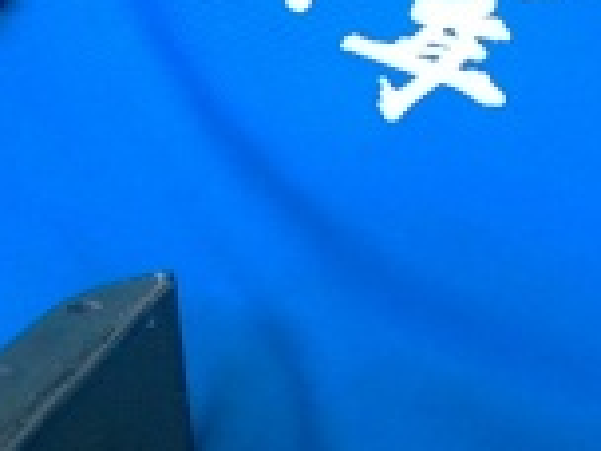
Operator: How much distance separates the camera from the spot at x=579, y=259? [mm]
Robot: Around 91mm.
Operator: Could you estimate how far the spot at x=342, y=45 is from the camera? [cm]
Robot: Around 11.6cm.
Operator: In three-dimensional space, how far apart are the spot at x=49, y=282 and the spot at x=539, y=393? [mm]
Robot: Around 56mm.
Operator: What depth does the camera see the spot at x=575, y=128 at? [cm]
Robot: Around 10.0cm.
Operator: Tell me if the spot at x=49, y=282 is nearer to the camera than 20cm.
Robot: Yes.
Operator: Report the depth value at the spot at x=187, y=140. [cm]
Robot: Around 11.0cm.
